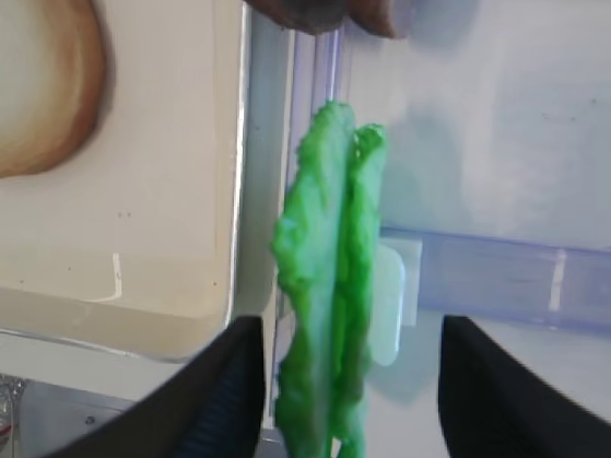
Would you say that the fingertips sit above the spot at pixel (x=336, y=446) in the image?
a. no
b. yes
b. yes

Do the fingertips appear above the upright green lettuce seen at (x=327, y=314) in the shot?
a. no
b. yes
a. no

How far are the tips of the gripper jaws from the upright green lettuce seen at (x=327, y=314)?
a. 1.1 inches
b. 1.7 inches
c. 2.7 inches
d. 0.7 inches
d. 0.7 inches

